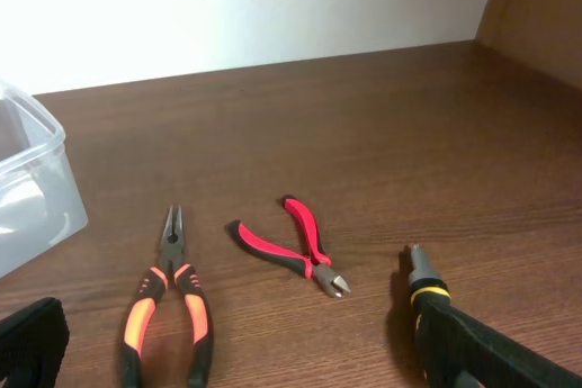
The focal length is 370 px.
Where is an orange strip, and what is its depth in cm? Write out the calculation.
Position in the image: (143, 309)
Edges: (131, 346), (145, 298)
Apparent size = √((145 - 131)² + (346 - 298)²) = 50 px
Physical size ≈ 3.2 cm
Distance = focal length · physical size / apparent size = 370 · 3.2 / 50 = 23.7 cm
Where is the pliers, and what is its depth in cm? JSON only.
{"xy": [175, 271], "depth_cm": 28.1}
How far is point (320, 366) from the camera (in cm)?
23.2
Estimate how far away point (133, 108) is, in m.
0.522
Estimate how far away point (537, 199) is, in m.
0.339
